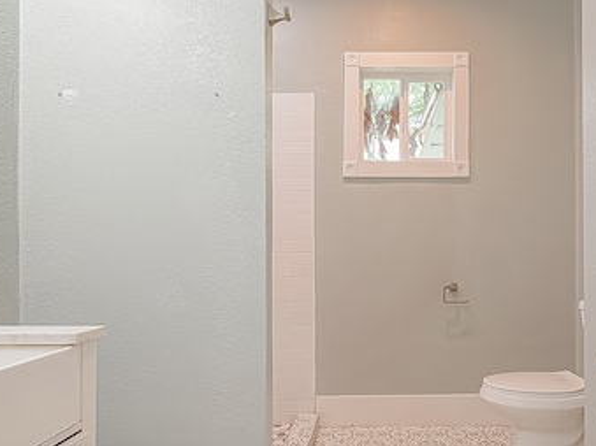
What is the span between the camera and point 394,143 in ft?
10.1

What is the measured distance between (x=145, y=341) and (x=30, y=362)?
69 centimetres

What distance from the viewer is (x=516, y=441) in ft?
6.53

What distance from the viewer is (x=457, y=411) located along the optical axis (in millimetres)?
2739

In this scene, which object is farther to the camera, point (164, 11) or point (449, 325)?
point (449, 325)

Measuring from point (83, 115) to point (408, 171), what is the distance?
6.06 ft

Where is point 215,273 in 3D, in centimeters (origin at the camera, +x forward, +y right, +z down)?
(148, -23, 15)

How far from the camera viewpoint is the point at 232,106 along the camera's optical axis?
1.50 meters

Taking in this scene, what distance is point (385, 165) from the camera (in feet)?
9.58

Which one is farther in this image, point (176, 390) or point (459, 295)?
point (459, 295)

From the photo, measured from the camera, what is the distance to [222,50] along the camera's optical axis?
1.52m

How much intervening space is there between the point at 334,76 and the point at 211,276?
1890 mm

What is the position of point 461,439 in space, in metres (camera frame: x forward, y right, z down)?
(2.51, 0.89, 1.18)

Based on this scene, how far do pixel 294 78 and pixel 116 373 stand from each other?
2.07 m

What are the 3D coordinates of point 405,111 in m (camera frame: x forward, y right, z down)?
(3.08, 0.69, -0.69)

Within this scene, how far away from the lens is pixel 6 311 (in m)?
1.49

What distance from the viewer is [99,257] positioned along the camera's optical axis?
5.01 ft

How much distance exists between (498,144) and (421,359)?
4.45 feet

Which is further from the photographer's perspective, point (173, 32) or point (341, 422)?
point (341, 422)

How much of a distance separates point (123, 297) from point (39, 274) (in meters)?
0.25

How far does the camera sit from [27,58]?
5.19ft
